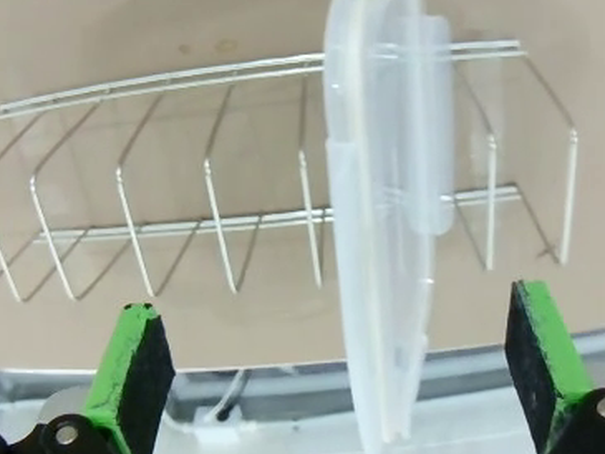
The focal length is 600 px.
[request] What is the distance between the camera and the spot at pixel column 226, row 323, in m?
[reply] That's 0.398 m.
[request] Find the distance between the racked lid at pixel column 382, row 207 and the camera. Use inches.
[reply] I'd say 6.9 in.
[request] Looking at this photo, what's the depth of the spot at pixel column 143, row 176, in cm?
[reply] That's 34.6 cm.
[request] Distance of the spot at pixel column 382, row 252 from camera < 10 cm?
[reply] no
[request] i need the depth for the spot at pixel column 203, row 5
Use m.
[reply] I'd say 0.294 m.
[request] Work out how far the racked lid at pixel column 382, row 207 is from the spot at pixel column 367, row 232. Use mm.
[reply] Somewhere around 11 mm.
